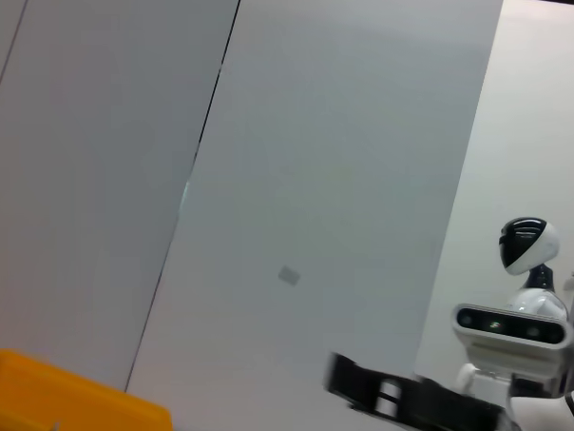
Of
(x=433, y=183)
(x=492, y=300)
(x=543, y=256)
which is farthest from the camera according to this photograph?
(x=492, y=300)

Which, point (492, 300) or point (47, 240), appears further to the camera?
point (492, 300)

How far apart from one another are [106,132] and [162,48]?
15.1cm

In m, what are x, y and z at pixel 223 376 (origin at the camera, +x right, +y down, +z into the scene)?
(-0.093, 0.236, 0.855)

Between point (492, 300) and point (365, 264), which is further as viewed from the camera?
point (492, 300)

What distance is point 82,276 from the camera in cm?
71.4

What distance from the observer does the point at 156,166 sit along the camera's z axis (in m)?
0.818

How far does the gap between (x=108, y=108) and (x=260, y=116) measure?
27.8 cm

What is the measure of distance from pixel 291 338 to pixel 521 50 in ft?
8.685

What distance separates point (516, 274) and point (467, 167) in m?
0.986

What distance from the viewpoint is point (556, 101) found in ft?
9.525

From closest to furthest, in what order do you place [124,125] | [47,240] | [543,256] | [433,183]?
[47,240] → [124,125] → [433,183] → [543,256]

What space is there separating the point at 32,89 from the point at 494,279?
99.87 inches

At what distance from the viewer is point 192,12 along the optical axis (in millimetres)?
815

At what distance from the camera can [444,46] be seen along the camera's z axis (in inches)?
33.99

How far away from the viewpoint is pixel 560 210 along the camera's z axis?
9.204ft

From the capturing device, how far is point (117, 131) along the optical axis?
28.12 inches

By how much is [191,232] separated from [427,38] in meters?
0.462

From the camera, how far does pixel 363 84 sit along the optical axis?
88.0 cm

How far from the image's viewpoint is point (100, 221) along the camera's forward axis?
72.2 cm

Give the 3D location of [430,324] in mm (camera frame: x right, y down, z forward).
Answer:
(666, 510, 2713)

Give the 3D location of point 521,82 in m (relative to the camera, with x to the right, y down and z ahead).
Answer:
(1.180, -0.672, 2.945)
